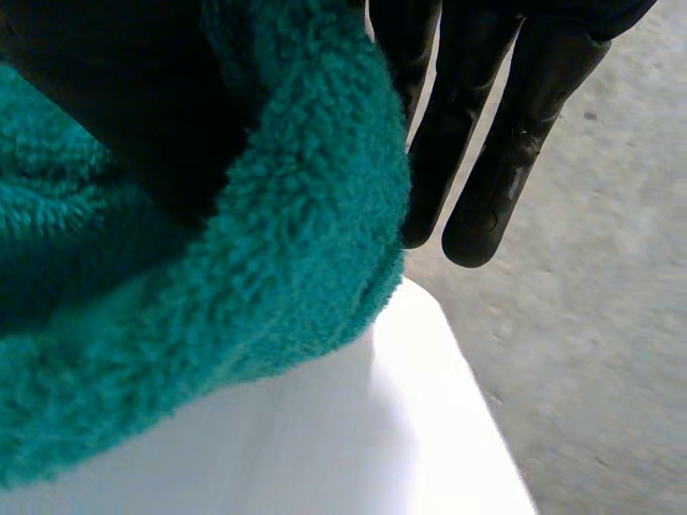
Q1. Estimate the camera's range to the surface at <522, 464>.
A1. around 55.1 cm

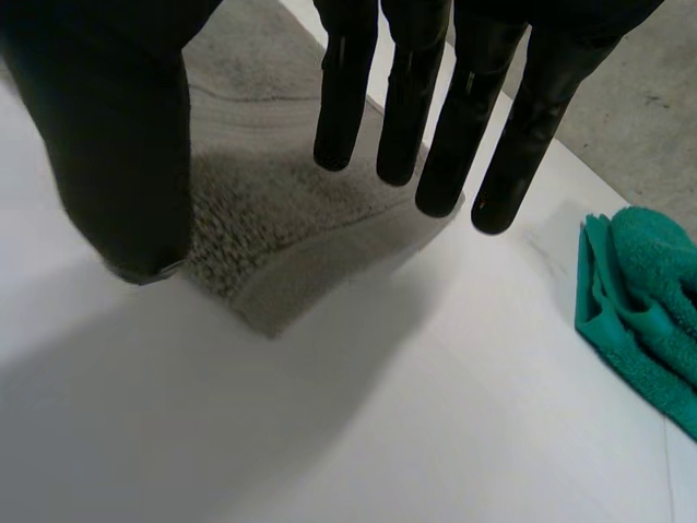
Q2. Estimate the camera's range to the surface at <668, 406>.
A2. around 24.3 cm

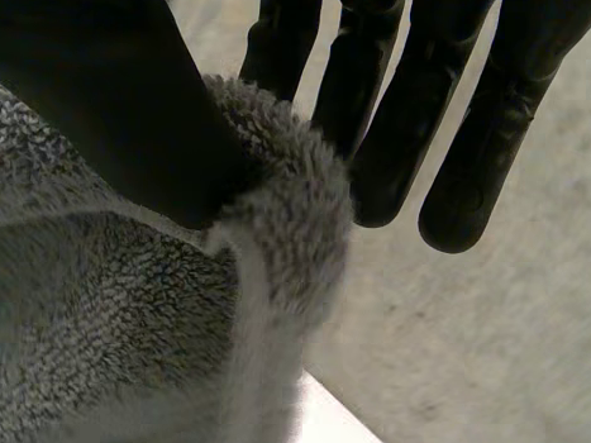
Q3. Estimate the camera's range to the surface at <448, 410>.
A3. around 61.3 cm

